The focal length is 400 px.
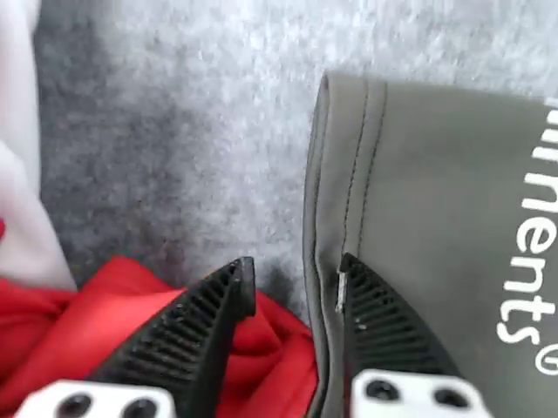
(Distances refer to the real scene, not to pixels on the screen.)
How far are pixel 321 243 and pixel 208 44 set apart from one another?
0.241 feet

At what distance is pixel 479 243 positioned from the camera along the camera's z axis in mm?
131

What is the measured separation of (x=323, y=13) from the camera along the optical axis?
4.96 inches

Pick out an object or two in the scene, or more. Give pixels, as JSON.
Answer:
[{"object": "red shirt", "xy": [79, 331]}]

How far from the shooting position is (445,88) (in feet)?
0.412

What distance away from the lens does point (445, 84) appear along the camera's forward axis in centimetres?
12.8

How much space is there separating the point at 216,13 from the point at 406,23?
0.197 ft

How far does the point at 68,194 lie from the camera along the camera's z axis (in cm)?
13.7

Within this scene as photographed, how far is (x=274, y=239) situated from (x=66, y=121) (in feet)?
0.262

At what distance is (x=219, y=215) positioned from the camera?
0.449ft

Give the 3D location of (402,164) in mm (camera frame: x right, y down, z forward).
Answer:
(42, -13, 126)

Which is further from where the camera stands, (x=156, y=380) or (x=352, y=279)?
(x=352, y=279)

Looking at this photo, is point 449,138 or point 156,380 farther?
point 449,138

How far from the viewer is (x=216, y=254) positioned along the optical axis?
0.139 m

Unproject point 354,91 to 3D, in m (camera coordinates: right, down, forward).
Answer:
(0.026, -0.035, 0.123)

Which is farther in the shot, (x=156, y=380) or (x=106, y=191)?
(x=106, y=191)

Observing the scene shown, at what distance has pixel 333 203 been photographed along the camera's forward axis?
12.6 cm

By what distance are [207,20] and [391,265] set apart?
0.326ft
